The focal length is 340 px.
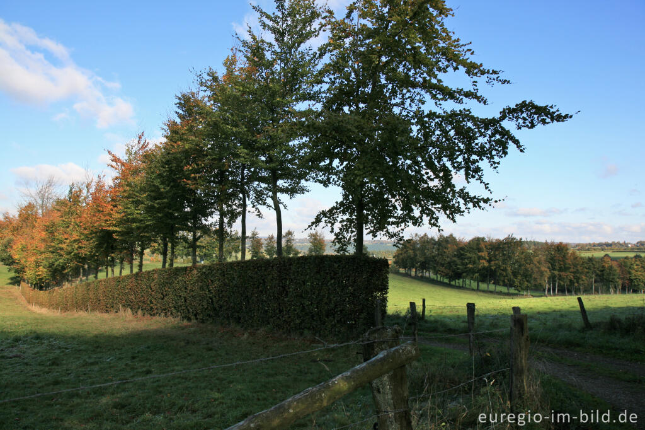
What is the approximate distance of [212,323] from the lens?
57.9ft

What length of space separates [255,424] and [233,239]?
76.5ft

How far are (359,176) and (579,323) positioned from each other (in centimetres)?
1236

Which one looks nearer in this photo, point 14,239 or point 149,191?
point 149,191

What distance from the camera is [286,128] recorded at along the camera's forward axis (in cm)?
1271

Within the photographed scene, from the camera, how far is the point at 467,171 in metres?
12.2

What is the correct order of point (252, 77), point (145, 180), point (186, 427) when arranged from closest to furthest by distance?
point (186, 427)
point (252, 77)
point (145, 180)

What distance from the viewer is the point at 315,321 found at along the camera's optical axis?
1292 cm

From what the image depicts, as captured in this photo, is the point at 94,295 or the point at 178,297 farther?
the point at 94,295

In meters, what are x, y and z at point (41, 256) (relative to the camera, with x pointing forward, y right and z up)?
(41.22, -33.65, -5.01)

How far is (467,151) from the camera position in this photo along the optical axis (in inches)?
465

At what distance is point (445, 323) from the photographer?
16.7 m

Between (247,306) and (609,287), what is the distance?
87.9m

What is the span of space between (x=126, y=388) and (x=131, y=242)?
2639 cm

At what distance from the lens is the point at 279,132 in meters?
13.9

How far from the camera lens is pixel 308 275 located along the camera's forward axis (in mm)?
13227

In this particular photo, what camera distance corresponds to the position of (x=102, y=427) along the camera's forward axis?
214 inches

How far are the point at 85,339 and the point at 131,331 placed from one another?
2.81 meters

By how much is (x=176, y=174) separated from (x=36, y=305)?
30.2 metres

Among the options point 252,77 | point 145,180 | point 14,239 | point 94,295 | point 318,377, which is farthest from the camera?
point 14,239

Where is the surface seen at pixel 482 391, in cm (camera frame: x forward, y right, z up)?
(469, 217, -240)

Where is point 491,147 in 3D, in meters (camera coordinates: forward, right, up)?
(11.86, 5.82, 2.33)

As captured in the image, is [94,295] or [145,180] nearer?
[145,180]
